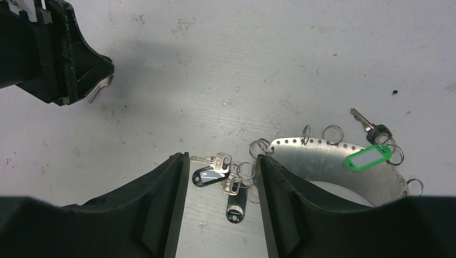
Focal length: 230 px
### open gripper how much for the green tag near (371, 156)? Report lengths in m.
Approximately 0.020 m.

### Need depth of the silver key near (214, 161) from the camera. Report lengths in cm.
The camera is 29.2 cm from the silver key near (214, 161).

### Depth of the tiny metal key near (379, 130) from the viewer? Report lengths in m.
The depth is 0.265 m.

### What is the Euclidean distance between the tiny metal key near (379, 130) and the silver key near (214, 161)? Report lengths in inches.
7.7 in or so.

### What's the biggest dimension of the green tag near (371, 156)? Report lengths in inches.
close to 1.9 in

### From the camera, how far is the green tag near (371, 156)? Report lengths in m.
0.255 m.

